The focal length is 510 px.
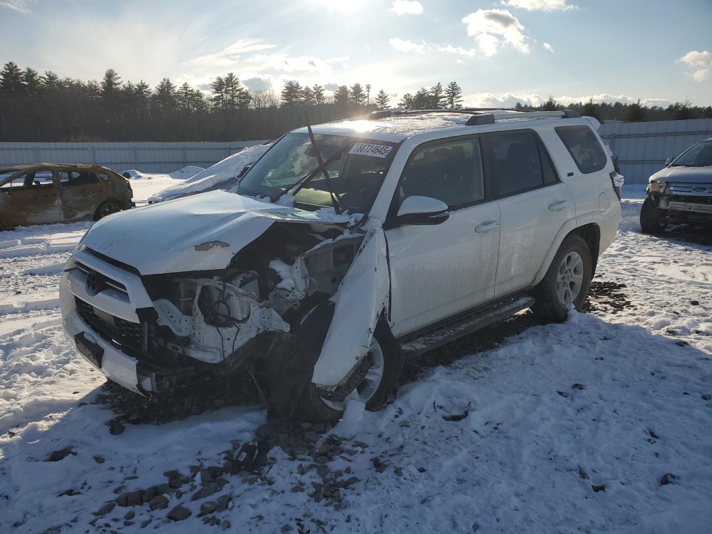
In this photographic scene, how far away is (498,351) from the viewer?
4.74 m

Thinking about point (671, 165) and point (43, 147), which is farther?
point (43, 147)

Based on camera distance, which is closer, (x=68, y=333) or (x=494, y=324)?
(x=68, y=333)

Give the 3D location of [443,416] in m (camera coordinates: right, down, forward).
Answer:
(0.63, 1.08, 3.69)

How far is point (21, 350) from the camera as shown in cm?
466

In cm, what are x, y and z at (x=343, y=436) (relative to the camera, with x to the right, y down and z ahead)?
(-8, 114, 346)

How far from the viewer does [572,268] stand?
17.7ft

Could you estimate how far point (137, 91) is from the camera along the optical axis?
55812 millimetres

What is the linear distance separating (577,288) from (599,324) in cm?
46

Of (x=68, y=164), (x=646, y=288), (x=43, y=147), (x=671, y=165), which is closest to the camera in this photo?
(x=646, y=288)

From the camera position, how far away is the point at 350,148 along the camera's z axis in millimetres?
4234

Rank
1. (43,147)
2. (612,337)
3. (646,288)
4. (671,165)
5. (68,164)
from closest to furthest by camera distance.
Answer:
(612,337), (646,288), (671,165), (68,164), (43,147)

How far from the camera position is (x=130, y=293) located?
304 cm

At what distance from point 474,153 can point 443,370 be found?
74.3 inches

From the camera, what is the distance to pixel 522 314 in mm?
5758

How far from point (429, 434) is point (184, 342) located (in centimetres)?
172

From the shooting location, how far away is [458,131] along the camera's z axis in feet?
14.2

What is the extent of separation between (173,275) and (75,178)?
10964 millimetres

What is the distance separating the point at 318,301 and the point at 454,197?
151cm

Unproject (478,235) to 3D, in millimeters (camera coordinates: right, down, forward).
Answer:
(1002, -258, 4219)

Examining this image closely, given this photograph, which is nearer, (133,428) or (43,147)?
(133,428)

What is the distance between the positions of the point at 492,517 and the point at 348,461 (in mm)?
922

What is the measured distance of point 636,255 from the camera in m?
8.27
